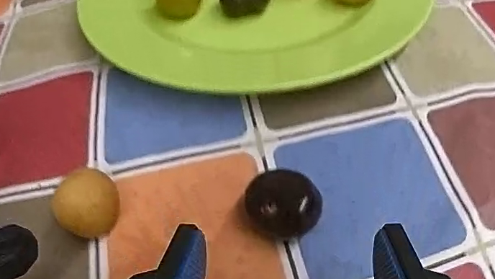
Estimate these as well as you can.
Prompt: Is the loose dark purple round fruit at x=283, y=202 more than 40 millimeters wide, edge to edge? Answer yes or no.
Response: no

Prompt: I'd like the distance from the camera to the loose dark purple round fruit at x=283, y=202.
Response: 0.156 meters

